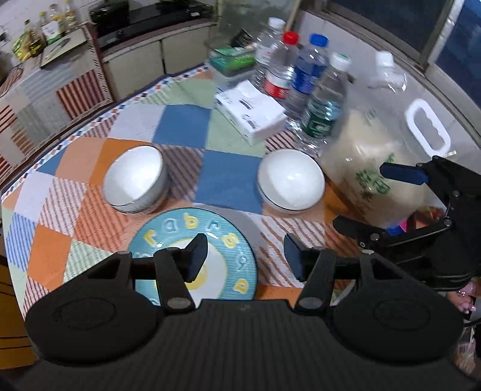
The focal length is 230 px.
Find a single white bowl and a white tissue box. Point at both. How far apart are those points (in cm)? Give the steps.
Single white bowl: pixel (290, 180), depth ≈ 40.6 cm
White tissue box: pixel (249, 111), depth ≈ 43.4 cm
Difference in the image plane ≈ 15.7 cm
Depth difference = 43.4 − 40.6 = 2.8 cm
Total distance = √(difference in the image plane² + depth difference²) = √(15.7² + 2.8²) = 15.9 cm
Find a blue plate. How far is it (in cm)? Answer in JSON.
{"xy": [216, 241], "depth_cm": 33.9}
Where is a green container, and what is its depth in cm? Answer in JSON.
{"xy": [233, 59], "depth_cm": 45.4}
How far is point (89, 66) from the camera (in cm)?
82.3
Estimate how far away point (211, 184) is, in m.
0.41
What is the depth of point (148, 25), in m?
0.93
